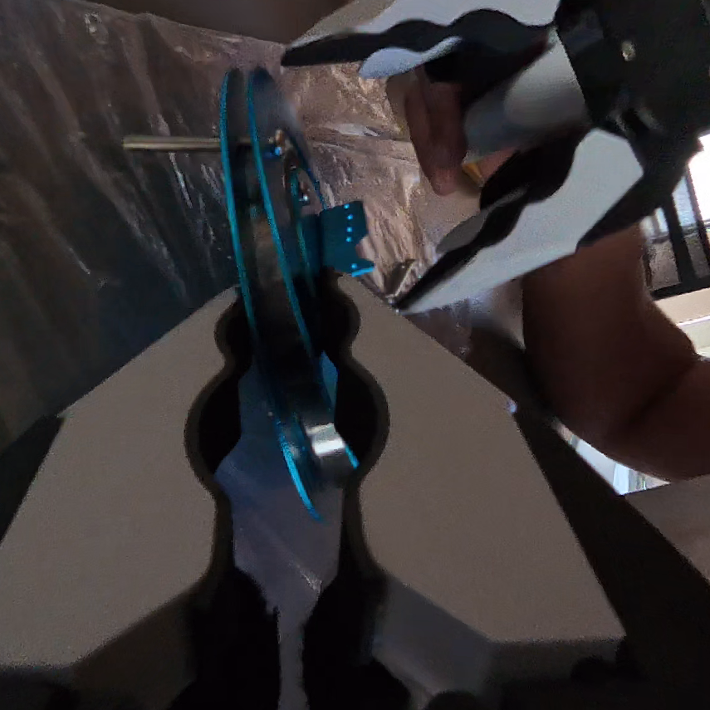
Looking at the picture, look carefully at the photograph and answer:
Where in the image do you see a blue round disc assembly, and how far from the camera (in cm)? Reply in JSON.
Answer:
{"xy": [272, 240], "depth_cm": 12.6}

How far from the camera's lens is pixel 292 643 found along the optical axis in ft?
0.609

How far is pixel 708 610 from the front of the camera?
73 mm

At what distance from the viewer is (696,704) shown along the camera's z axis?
64 mm

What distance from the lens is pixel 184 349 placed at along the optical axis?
10.7 centimetres

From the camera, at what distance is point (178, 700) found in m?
0.140

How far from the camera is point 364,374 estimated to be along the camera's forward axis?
0.104 m

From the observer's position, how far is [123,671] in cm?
6.3

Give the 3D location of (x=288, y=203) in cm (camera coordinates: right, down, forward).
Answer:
(-1.6, -3.1, 13.7)

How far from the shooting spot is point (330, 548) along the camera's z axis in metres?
0.214
